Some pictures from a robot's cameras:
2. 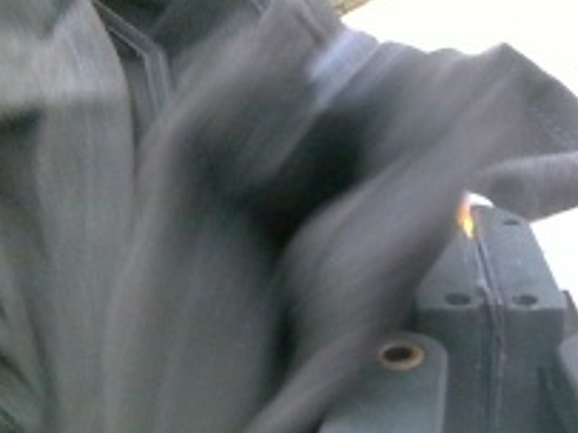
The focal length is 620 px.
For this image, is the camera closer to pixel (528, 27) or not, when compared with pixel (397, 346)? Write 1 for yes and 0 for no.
0
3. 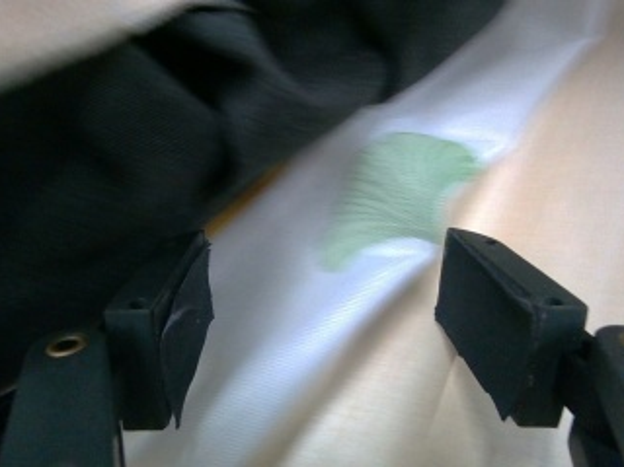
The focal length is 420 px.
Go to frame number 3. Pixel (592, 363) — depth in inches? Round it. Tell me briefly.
Roughly 3in from the viewpoint.
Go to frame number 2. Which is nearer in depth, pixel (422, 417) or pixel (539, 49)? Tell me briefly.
Closer: pixel (422, 417)
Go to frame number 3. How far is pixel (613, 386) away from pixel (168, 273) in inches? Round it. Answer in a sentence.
It comes to 3in.
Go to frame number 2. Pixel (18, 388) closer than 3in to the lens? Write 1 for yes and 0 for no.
0
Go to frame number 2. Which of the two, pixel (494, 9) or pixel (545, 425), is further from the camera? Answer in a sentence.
It would be pixel (494, 9).
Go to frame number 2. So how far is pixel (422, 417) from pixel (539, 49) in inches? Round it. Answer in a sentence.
It's about 10in.
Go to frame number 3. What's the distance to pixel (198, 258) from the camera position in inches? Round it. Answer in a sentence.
That's 3in.
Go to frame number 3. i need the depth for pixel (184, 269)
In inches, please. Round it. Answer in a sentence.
I'd say 3in.
